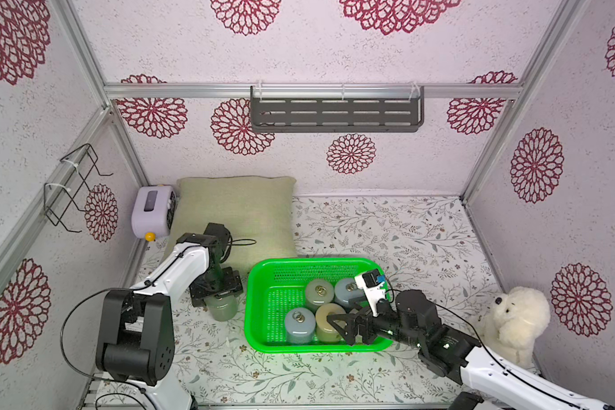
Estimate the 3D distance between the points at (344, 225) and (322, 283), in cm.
31.2
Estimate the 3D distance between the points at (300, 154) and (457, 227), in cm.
60.1
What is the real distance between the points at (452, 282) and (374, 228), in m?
0.301
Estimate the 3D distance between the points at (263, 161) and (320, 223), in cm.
29.6
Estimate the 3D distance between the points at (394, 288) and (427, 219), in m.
0.326
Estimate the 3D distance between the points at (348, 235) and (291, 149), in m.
0.351
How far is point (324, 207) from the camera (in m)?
1.219
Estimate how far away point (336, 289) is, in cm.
90.0
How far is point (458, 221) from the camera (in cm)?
117.5
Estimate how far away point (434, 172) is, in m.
1.223
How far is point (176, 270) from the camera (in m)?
0.571
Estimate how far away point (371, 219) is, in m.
1.180
